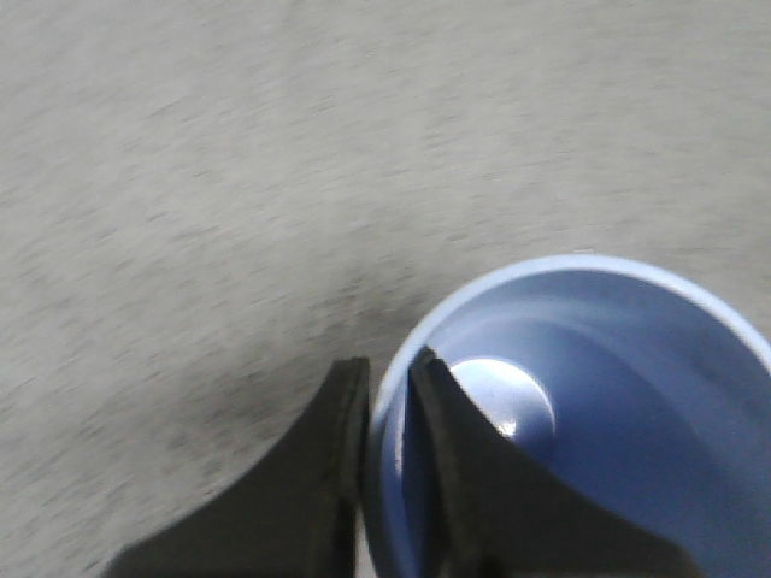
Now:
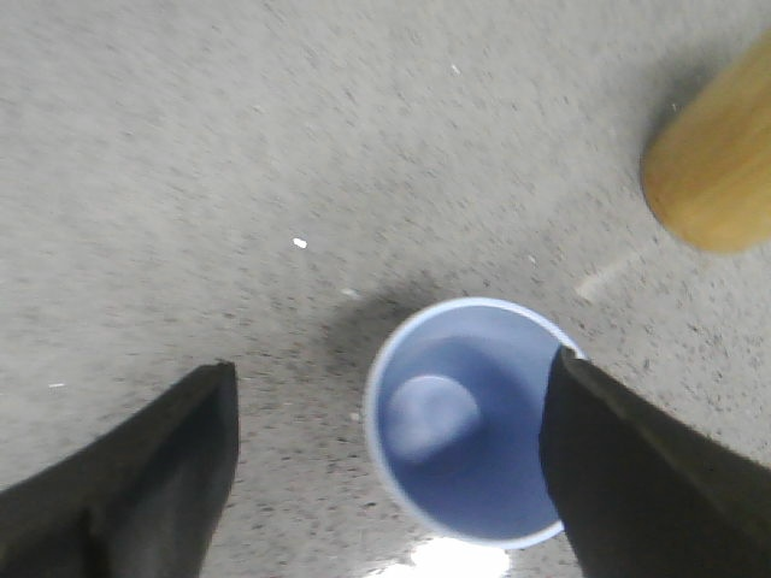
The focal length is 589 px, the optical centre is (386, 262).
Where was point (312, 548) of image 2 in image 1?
hidden
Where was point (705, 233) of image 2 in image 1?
out of view
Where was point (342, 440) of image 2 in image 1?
hidden
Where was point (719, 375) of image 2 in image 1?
out of view
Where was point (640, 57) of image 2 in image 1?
out of view
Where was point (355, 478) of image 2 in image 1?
hidden
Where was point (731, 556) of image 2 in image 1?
on the gripper
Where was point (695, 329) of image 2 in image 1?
out of view
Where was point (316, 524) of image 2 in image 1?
hidden
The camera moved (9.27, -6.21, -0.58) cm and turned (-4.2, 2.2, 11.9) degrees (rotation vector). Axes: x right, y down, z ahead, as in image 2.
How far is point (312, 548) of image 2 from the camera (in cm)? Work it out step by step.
Same point in image 1: hidden, so can't triangulate
Depth ≈ 26.7 cm
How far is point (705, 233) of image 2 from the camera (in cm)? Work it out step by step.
Same point in image 1: out of view, so can't triangulate
Depth ≈ 30.6 cm
